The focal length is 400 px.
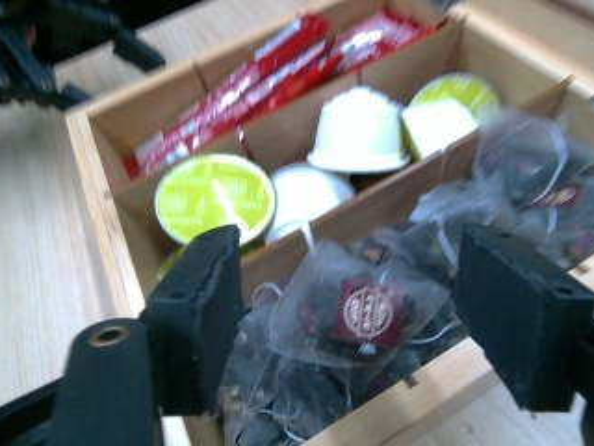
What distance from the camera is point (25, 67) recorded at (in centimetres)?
25.4

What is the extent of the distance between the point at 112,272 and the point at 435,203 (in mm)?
131

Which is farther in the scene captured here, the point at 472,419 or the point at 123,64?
the point at 123,64

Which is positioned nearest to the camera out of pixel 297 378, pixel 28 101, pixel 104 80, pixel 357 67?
pixel 297 378

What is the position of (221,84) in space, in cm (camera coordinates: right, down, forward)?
(-4.5, -8.3, 24.3)

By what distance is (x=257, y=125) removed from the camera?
20.1 cm

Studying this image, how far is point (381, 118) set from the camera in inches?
7.28

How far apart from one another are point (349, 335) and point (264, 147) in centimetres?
11.7

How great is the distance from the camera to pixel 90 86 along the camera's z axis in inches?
15.11

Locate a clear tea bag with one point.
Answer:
[359, 311]

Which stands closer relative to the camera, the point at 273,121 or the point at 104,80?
the point at 273,121

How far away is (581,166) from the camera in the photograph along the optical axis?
6.47 inches

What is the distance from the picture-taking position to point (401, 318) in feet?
0.443

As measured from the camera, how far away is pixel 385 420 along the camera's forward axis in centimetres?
11.7

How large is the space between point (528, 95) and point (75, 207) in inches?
11.81

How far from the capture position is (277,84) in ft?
0.732

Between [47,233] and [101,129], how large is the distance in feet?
0.335

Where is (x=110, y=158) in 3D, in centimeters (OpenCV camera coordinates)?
(-10.2, -3.5, 22.5)
